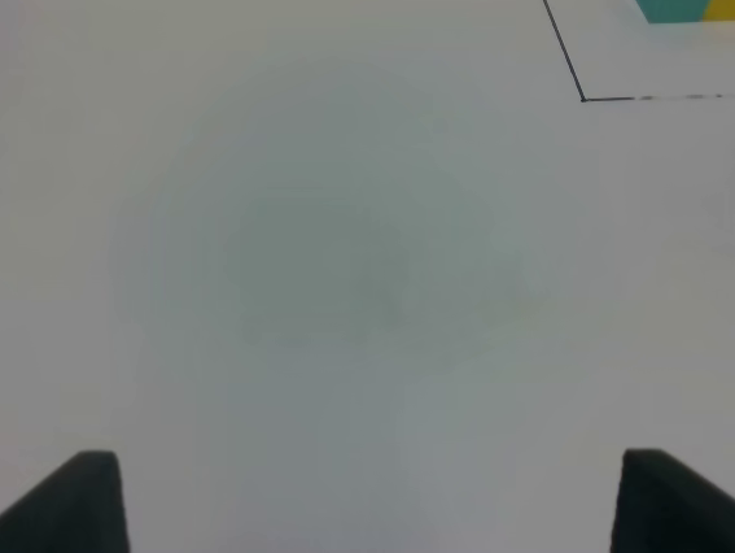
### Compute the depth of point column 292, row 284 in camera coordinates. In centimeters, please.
about 42.8 cm

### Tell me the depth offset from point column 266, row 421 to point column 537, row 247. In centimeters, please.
about 7.5 cm

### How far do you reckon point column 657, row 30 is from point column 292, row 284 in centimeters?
about 34.7 cm

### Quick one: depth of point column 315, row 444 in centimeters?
about 37.2 cm

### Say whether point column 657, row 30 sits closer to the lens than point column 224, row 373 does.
no

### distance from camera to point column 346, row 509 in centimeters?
about 35.4 cm

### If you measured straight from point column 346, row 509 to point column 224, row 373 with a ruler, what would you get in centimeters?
about 9.3 cm

